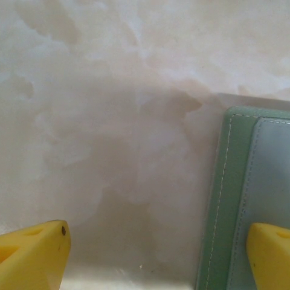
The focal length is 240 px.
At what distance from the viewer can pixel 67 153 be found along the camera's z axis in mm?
101

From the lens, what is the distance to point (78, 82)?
0.10 metres

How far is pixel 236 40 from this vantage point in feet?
0.31

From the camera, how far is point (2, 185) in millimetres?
104

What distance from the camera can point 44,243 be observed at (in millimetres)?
76

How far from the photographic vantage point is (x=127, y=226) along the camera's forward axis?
0.328 feet

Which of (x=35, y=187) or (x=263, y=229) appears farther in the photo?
(x=35, y=187)

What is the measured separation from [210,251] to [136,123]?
6.1 cm

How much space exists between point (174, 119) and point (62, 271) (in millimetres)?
73

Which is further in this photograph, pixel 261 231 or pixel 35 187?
pixel 35 187

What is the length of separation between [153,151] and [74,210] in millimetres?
42

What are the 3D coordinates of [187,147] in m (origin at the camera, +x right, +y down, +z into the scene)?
(0.017, 0.001, 0.097)

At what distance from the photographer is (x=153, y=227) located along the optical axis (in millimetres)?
99

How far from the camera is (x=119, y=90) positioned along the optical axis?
98 millimetres

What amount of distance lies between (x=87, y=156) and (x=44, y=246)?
0.04 meters

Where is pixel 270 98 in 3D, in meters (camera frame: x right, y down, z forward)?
(0.051, -0.019, 0.093)
